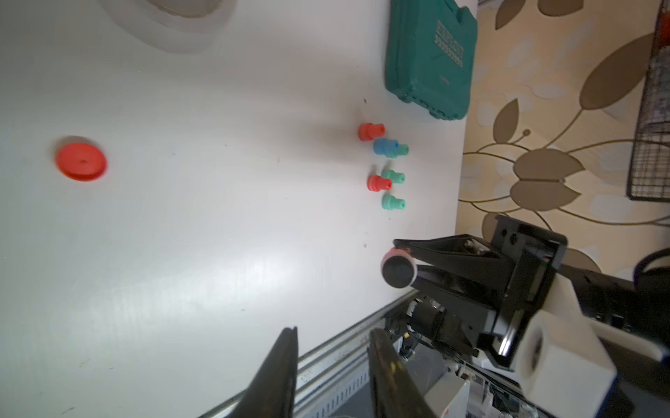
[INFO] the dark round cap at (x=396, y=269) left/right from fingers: Right: 48 mm
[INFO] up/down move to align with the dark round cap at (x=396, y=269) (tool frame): Down: 33 mm
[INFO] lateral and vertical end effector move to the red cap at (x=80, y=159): Left: 189 mm, then up: 41 mm
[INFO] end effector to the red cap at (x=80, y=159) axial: 108 mm
